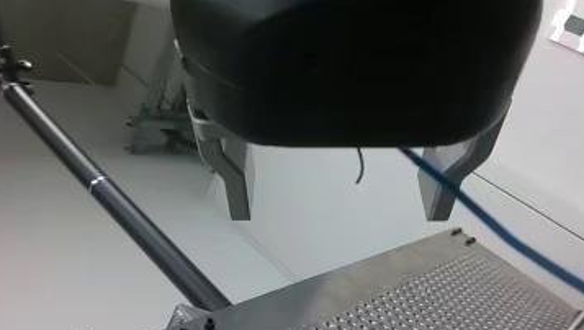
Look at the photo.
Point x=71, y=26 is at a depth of 8.1 ft.
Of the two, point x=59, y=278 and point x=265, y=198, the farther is point x=265, y=198.
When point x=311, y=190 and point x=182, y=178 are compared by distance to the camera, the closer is point x=311, y=190.
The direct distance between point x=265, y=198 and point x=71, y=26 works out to 4.5 ft.
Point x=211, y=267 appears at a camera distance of 5.5 ft.
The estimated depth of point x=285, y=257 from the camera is 6.0 ft.
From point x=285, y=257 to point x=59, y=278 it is 2.5 ft.
